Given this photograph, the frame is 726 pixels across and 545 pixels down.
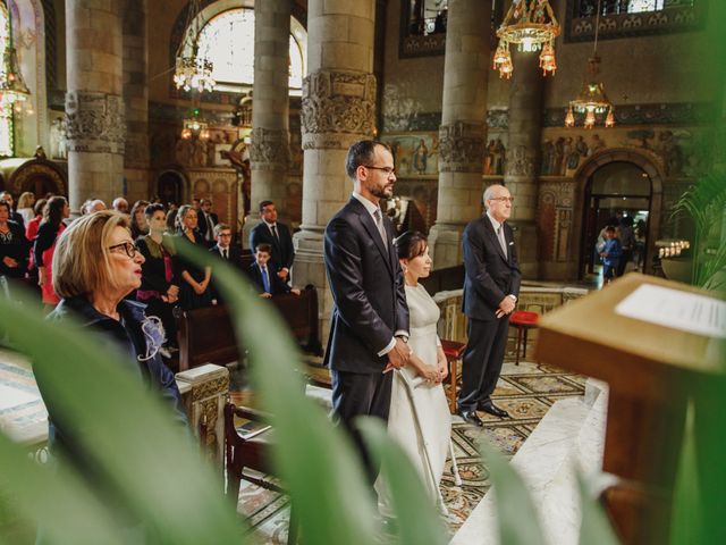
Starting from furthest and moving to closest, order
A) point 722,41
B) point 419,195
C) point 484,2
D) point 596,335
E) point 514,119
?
point 419,195 > point 514,119 > point 484,2 > point 596,335 > point 722,41

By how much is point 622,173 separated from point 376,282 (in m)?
16.0

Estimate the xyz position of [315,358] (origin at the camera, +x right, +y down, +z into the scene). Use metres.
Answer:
(-0.60, 1.09, 8.05)

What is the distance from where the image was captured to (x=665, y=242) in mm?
11242

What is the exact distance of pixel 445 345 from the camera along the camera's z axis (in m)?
5.58

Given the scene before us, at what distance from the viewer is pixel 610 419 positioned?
0.75 m

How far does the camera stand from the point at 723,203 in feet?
8.80

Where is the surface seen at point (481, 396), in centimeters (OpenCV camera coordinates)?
(108, 114, 578)

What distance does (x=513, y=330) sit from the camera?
881cm

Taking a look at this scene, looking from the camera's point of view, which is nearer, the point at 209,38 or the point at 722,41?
the point at 722,41

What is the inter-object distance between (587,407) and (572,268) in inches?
518

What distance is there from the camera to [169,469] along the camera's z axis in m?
0.28

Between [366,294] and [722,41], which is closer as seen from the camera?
[722,41]

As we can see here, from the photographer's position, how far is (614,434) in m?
0.76

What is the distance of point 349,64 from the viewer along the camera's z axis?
7.98m

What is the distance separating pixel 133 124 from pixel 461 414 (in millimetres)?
13995

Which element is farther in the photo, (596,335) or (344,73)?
(344,73)

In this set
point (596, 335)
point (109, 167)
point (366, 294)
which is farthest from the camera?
point (109, 167)

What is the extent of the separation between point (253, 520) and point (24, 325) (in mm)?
4002

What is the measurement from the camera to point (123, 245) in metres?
2.26

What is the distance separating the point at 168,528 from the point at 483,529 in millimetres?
3148

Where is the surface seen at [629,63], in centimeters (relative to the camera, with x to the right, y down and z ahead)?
(707, -556, 1680)

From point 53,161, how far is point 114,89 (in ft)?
34.0
